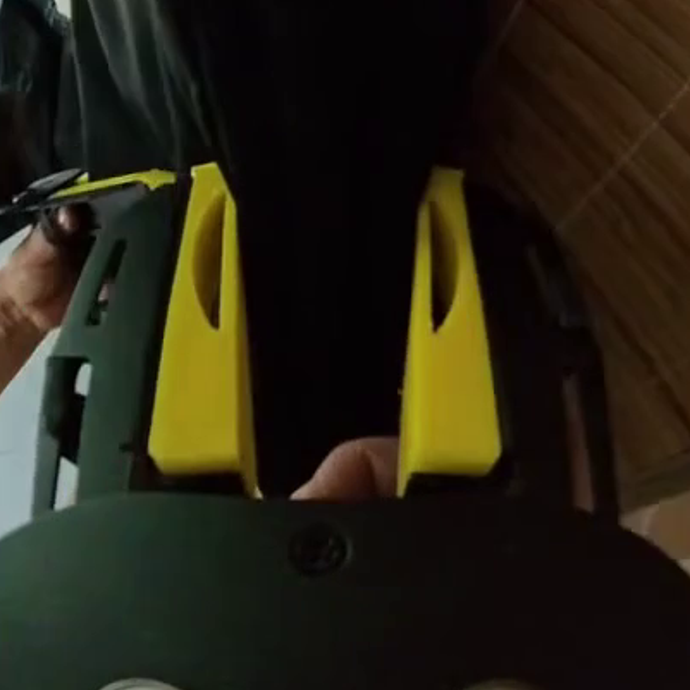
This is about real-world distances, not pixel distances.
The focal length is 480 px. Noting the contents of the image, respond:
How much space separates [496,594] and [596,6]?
145 millimetres

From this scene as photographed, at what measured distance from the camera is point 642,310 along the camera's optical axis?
0.437 feet

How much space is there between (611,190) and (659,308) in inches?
1.54

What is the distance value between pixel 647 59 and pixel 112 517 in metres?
0.155

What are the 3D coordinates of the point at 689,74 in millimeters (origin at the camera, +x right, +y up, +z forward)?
(94, 63, 93)

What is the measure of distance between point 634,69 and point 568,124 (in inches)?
1.10

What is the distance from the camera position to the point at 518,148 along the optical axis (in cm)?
14.7

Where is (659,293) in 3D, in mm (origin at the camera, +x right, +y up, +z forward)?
(94, 9, 126)

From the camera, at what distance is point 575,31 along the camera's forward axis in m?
0.112

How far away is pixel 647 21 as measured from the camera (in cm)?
9.4

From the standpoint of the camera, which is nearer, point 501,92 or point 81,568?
point 81,568

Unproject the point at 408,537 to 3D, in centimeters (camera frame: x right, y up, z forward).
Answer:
(0.7, -2.3, 5.6)

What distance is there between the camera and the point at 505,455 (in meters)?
0.070

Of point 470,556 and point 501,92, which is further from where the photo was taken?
point 501,92

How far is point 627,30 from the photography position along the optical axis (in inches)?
3.93

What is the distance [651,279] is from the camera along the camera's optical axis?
0.418 feet

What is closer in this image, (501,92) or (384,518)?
(384,518)

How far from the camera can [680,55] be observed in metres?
0.092

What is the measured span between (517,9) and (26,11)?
2.465 ft

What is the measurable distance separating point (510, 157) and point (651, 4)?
7.0cm

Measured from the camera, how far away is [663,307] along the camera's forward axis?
12.7 centimetres
